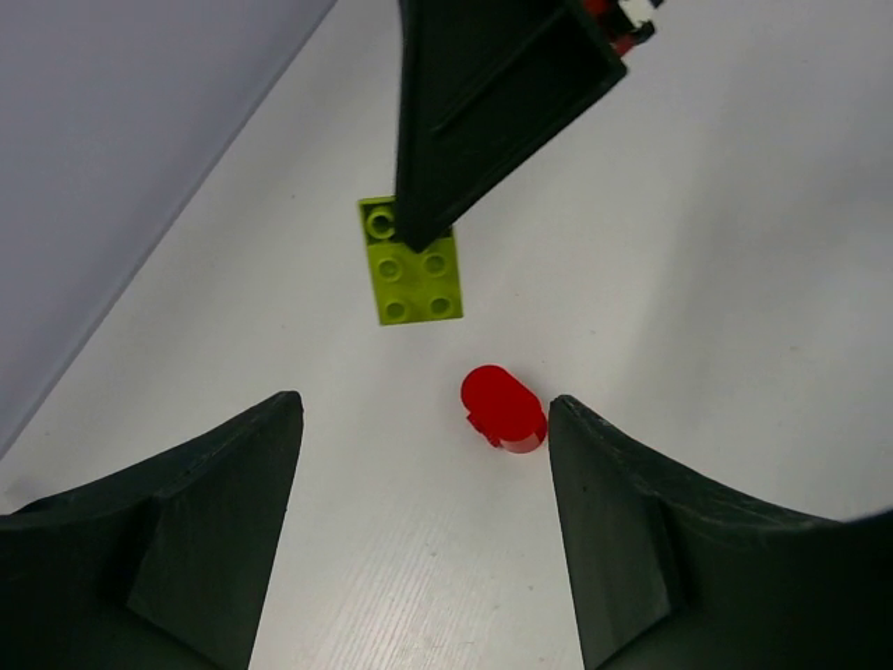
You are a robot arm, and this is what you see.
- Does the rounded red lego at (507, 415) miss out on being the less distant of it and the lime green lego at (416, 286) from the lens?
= yes
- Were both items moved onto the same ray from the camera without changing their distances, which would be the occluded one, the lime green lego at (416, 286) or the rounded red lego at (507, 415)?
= the rounded red lego
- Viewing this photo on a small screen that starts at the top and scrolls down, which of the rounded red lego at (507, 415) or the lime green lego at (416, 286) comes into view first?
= the lime green lego
